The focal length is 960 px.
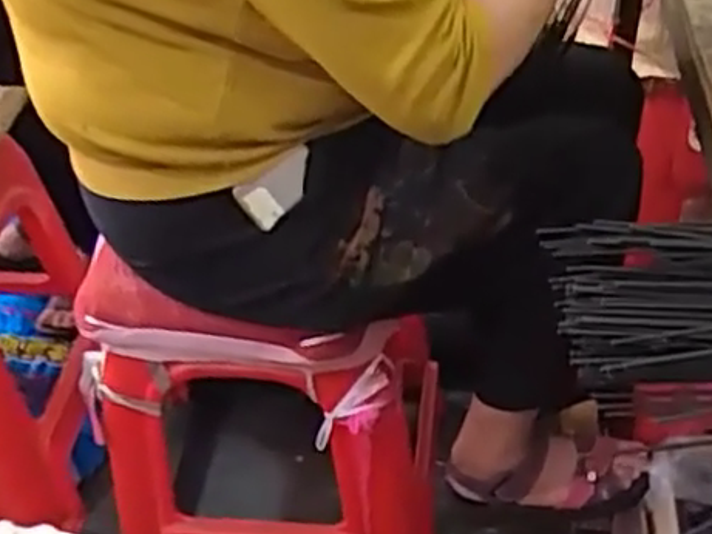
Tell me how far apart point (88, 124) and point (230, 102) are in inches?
4.48

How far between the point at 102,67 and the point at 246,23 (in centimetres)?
11.9

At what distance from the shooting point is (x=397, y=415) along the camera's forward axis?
110.3 cm

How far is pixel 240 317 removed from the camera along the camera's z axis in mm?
919

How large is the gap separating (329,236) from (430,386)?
539 millimetres

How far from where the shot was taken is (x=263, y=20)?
730 mm

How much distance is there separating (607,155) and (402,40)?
29.1 centimetres

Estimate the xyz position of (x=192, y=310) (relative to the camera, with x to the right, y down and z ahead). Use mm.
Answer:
(-152, 42, 938)

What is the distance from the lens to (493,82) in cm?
72.4

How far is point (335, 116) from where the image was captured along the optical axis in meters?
0.808

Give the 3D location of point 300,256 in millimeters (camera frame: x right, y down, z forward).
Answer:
(-45, -8, 833)

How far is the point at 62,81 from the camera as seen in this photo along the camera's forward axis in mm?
801

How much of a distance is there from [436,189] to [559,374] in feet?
1.928

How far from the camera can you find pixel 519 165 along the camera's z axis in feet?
2.893

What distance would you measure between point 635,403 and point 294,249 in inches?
18.40

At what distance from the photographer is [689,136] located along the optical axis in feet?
3.723

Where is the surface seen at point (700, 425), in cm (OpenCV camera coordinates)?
(38.4, 17.7, 103.0)

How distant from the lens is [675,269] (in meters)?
0.530
